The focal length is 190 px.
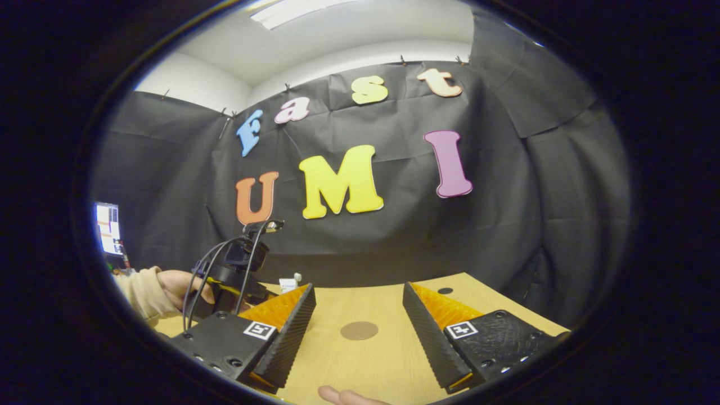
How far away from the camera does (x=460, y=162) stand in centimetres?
61.2

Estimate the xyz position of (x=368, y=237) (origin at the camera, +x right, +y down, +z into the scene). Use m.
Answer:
(0.024, 0.136, 0.694)

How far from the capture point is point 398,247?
2.203 feet

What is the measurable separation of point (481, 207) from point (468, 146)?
287 millimetres

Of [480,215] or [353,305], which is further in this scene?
[480,215]

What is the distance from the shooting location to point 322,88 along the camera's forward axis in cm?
88.1

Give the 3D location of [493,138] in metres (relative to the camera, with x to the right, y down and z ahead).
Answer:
(0.583, -0.345, 0.587)

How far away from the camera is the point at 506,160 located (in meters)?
0.568

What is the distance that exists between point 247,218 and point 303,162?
474mm

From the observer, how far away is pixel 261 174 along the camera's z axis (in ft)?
2.904

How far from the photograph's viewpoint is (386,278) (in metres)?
0.682

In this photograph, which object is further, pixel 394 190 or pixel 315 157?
pixel 315 157

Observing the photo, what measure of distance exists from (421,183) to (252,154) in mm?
989

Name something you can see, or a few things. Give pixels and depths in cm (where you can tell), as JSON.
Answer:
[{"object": "coaster", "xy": [359, 330], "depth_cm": 36.4}, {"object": "lit screen", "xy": [108, 228]}]

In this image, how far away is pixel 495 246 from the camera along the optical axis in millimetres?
570

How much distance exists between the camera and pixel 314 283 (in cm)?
73.1

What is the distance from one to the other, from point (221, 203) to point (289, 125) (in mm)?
707

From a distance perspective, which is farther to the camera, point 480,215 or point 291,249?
point 291,249
